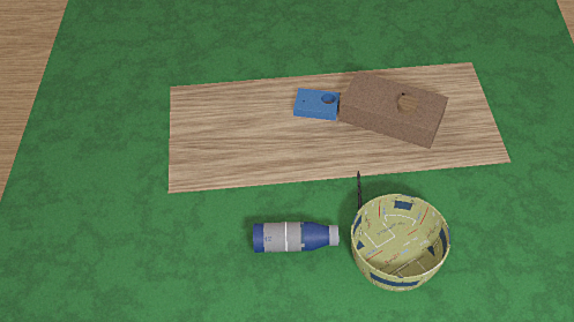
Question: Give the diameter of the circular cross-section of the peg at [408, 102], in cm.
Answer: 3.2

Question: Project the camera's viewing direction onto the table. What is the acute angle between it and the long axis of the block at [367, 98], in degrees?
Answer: 64

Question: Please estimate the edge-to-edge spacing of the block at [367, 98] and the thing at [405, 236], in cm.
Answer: 14.5

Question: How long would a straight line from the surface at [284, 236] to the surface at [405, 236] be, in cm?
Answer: 18.4

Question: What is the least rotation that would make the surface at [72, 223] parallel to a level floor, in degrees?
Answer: 0

